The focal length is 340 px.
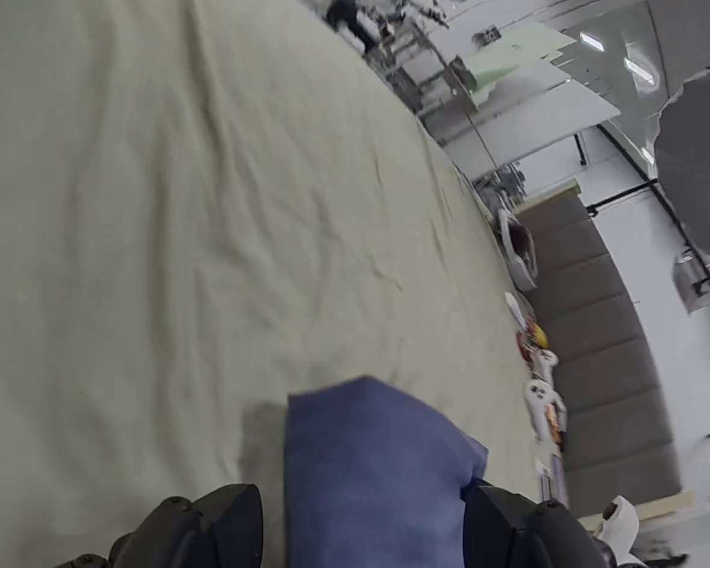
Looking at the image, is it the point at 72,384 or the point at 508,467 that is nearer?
the point at 72,384

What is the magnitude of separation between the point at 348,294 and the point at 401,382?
0.263ft

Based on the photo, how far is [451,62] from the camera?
3.168m

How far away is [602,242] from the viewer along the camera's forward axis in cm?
98.2

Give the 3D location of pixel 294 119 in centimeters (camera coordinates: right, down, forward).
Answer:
(-6.0, -16.4, 31.7)

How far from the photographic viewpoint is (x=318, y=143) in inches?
13.17

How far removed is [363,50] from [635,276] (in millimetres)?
7213

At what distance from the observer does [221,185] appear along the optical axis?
0.648 feet

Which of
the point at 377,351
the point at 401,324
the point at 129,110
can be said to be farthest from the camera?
the point at 401,324

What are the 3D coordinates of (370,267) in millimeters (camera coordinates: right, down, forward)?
(13, -14, 301)

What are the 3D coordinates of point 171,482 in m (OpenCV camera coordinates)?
(-0.072, 0.073, 0.105)

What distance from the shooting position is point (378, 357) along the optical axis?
0.249 meters

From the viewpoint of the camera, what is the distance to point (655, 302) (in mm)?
5562

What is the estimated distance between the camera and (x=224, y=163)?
208mm

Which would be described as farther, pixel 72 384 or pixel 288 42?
pixel 288 42

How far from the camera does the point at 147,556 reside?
4.9 cm

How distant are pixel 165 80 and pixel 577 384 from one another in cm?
112.0

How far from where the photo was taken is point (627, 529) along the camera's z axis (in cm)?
14.6

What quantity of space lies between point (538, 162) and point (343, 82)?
9.658 meters

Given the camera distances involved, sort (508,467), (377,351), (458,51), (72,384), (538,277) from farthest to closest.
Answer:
(458,51), (538,277), (508,467), (377,351), (72,384)

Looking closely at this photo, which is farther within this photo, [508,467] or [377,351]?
[508,467]

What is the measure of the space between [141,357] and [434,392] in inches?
9.82

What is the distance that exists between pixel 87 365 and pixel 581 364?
1121mm
